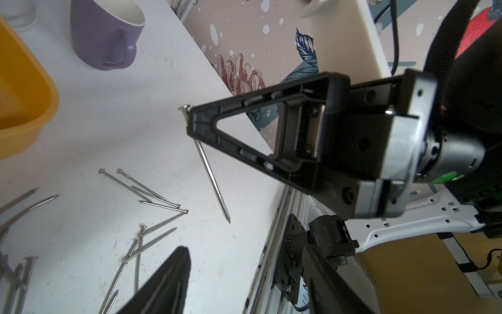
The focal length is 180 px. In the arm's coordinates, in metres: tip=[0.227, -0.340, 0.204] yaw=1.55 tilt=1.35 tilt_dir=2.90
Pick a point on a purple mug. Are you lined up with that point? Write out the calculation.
Purple mug: at (107, 23)
Going straight down, the gripper lands at: (126, 298)
Gap right in the image: about -0.174 m
Gap up in the image: about 0.255 m
Image right, in the arm's axes = (cos(yaw), sin(yaw)) = (cos(1.55), sin(1.55)) = (0.021, 1.000)
Image up, in the arm's axes = (-sin(yaw), cos(yaw)) = (-1.000, 0.021)
Move = gap right * image right + gap up * image up = -0.174 * (0.021, 1.000) + 0.255 * (-1.000, 0.021) = (-0.259, -0.169) m
Goal = tip + move = (0.227, -0.340) + (-0.259, -0.169) = (-0.032, -0.509) m
Distance to move = sqrt((-0.259)^2 + (-0.169)^2) = 0.309 m
Lined up (within 0.02 m)? 0.309 >= 0.02, so no
